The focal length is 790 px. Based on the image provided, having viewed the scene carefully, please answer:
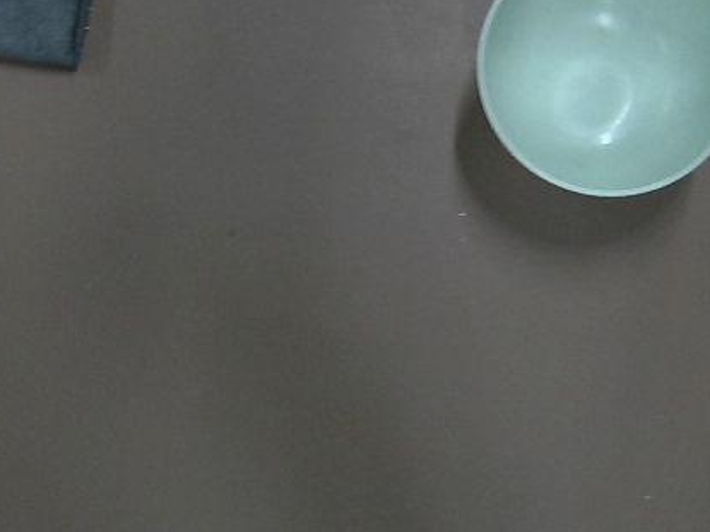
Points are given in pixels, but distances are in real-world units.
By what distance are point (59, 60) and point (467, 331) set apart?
0.28 m

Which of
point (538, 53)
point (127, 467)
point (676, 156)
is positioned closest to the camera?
point (676, 156)

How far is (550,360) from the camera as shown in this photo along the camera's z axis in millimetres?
444

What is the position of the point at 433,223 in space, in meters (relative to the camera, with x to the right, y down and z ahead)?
(0.045, -0.025, 0.450)

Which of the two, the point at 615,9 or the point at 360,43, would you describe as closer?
the point at 615,9

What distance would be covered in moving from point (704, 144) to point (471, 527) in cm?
24.2

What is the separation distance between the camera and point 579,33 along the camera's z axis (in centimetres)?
43.1

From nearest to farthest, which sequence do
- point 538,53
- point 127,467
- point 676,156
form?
point 676,156 → point 538,53 → point 127,467

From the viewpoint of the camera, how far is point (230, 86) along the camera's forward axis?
1.510 feet

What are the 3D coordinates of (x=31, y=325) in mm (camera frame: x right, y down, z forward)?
(-185, 34, 465)

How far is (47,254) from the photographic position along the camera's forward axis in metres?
0.47

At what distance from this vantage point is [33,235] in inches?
18.34

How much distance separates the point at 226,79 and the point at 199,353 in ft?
0.52

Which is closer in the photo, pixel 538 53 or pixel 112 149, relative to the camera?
pixel 538 53

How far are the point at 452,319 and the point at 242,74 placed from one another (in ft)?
0.61

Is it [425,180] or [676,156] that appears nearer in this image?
[676,156]

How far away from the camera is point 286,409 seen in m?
0.45

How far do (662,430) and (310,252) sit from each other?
0.728 feet

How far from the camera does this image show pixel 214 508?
1.492 ft

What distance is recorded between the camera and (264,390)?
0.46 meters

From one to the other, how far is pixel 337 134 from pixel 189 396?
17.2 cm

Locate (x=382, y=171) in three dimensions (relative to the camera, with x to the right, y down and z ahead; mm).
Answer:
(16, -54, 453)

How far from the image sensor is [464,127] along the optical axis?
0.45 metres
